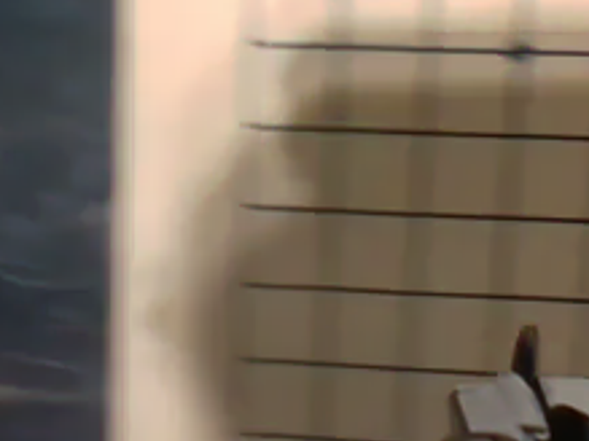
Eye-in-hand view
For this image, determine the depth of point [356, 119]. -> 323 mm
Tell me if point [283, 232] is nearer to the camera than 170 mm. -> no
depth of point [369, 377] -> 343 mm
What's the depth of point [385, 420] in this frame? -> 346 mm
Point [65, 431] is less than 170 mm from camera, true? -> no
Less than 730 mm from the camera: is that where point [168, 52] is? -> yes
